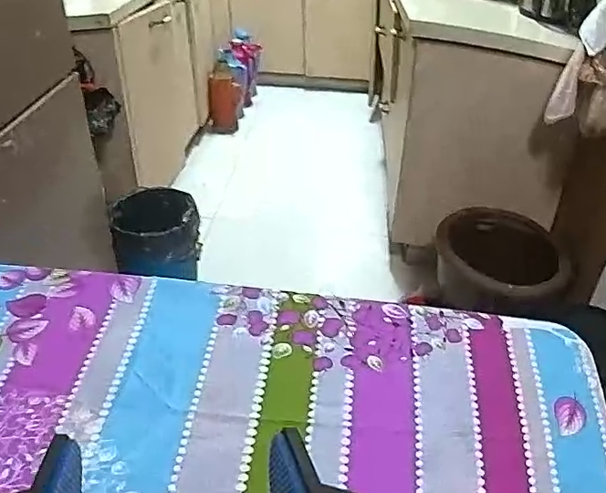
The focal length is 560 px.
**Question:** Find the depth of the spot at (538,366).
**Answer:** Roughly 53.3 cm.

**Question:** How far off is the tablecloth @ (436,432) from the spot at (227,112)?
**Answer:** Around 226.7 cm.

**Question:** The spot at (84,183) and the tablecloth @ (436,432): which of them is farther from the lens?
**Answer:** The spot at (84,183) is further away.

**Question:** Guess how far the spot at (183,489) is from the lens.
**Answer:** 40.5 cm from the camera.

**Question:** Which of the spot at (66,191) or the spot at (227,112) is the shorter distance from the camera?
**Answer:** The spot at (66,191) is nearer.

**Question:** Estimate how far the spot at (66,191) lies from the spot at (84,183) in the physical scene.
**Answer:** 8.8 cm

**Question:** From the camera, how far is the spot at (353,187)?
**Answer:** Looks like 222.0 cm.

